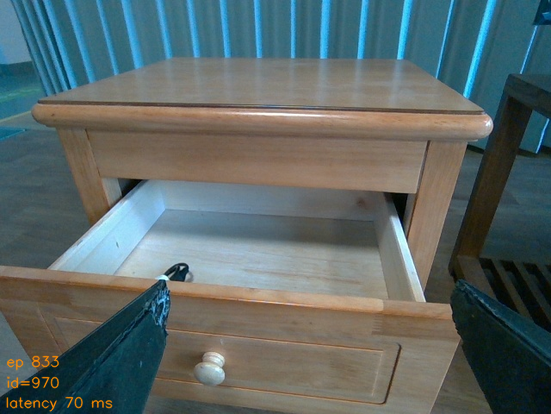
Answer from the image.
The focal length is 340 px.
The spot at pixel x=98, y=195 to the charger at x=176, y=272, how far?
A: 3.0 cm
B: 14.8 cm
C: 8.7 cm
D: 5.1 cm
B

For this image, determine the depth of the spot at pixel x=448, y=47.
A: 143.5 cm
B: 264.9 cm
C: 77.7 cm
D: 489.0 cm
A

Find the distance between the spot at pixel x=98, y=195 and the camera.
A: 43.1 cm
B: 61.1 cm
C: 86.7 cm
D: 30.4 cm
A

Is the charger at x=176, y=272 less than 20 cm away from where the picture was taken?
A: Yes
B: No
B

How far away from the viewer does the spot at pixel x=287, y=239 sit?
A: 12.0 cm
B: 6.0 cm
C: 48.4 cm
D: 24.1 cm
C

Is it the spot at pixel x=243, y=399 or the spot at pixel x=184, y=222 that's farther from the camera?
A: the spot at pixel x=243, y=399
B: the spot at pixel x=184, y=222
B

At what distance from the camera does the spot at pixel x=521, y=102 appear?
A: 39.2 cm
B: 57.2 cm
B

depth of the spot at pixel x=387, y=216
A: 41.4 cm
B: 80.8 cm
A

